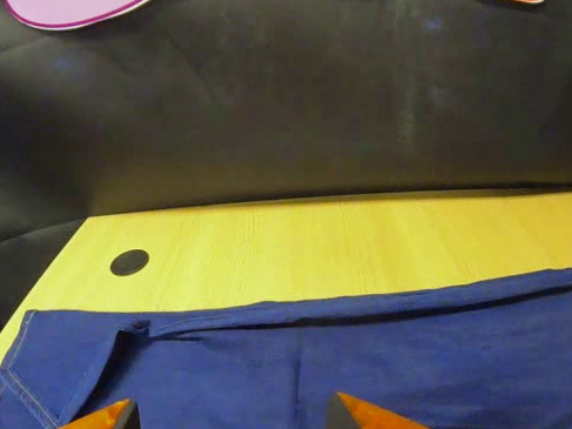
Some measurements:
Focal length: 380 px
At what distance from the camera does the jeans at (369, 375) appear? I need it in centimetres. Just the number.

23.7

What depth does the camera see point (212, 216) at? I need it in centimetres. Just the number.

42.5

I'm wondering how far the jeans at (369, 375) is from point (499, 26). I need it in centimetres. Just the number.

34.9

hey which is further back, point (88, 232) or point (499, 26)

point (88, 232)

